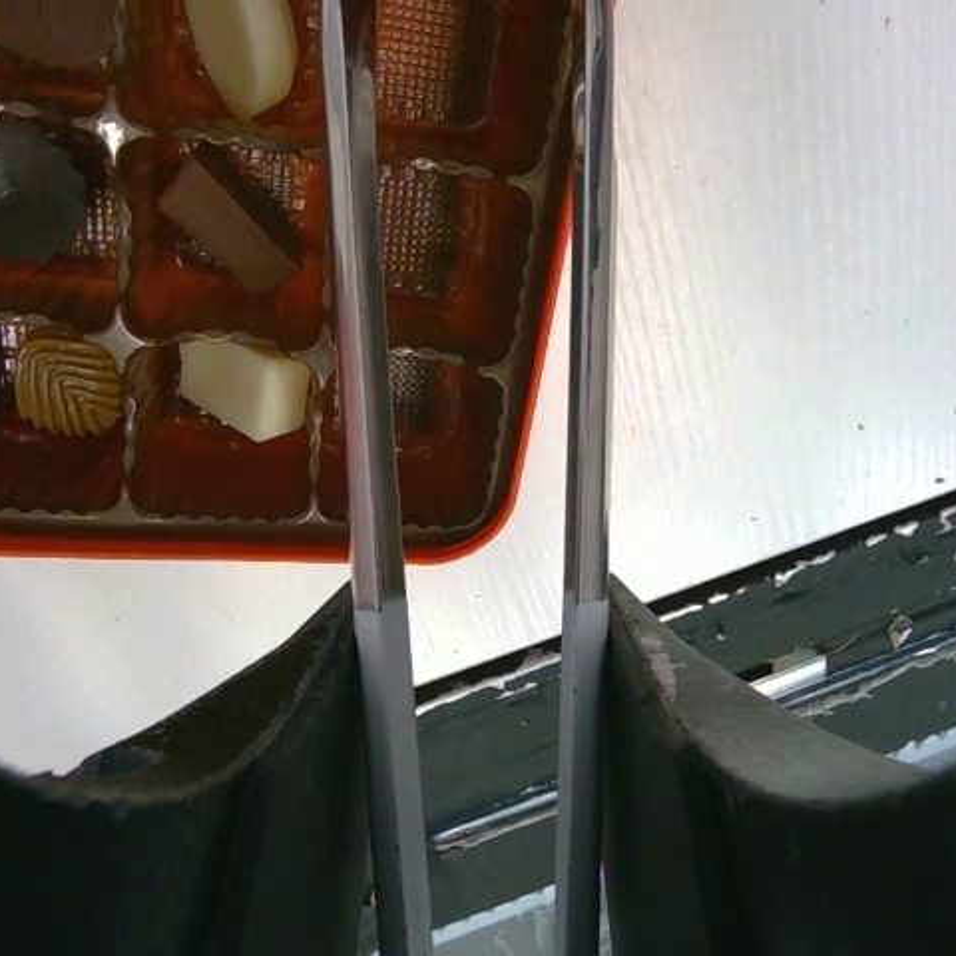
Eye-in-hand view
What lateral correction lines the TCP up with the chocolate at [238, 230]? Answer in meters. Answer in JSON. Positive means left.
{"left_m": 0.057}
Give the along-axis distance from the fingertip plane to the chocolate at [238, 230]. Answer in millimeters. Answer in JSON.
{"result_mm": 91}
